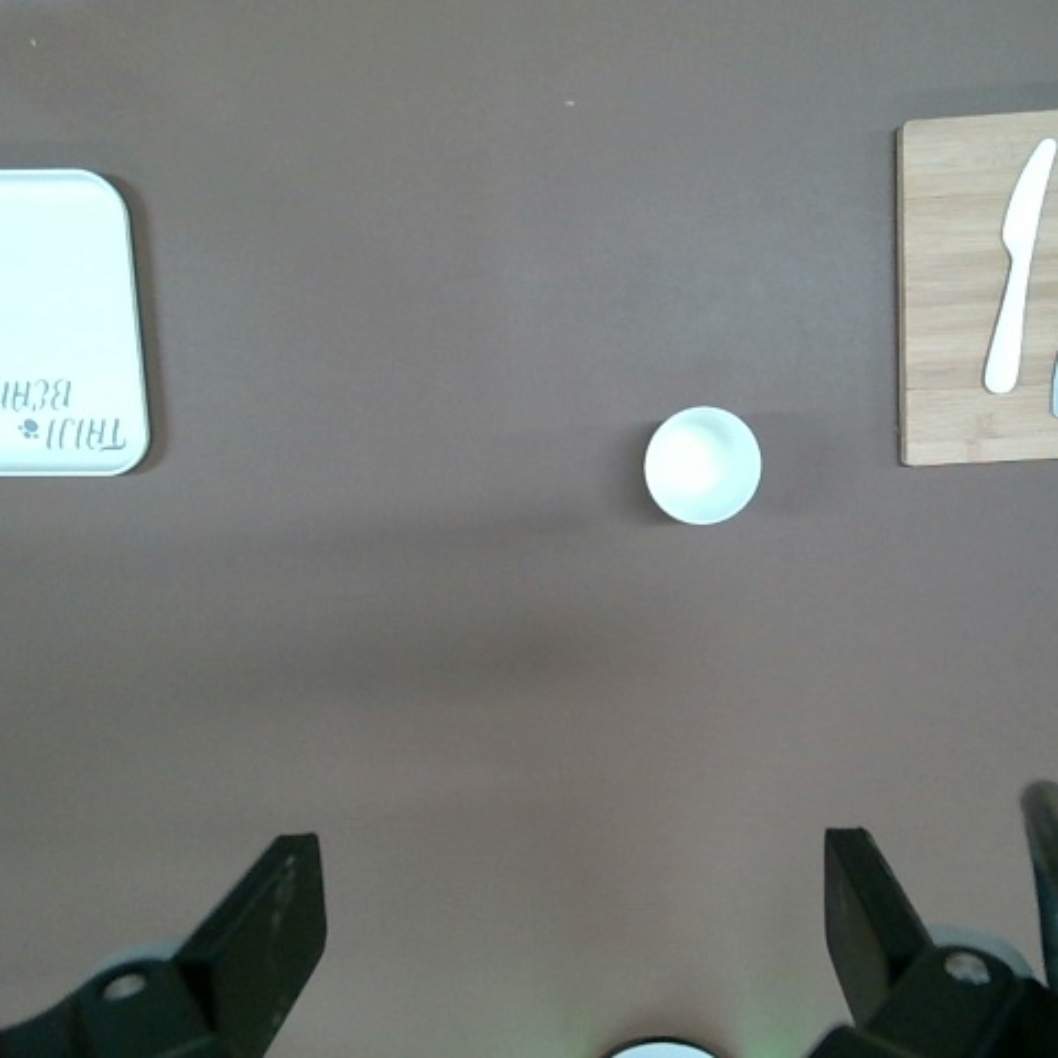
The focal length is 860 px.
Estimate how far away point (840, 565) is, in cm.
65.0
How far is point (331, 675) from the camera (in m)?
0.675
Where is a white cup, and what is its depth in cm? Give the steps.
Position in the image: (704, 452)
Opposite edges: (661, 506), (743, 424)
Size in pixels = √((743 - 661)² + (506 - 424)²) = 116 px
Real size ≈ 7.9 cm
Depth = focal length · real size / size in pixels = 860 · 7.9 / 116 = 58.6 cm
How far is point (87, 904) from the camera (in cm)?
71.5
